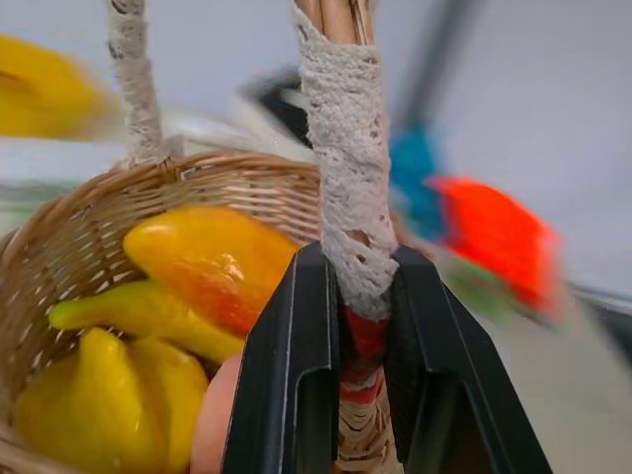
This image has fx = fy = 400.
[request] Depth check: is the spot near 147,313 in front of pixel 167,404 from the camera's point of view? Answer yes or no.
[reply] no
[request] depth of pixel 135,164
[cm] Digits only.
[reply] 21.6
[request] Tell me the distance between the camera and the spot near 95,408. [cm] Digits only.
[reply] 16.3
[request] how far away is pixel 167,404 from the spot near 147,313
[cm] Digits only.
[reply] 4.9
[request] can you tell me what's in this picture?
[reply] a black gripper is holding the lace-wrapped handle of a woven basket with yellow and orange-red fruit in it, against a blurry background.
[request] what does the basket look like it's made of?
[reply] it looks like woven wicker or rattan.
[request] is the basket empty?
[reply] no, there are several yellow and orange-red fruit-like items in it.
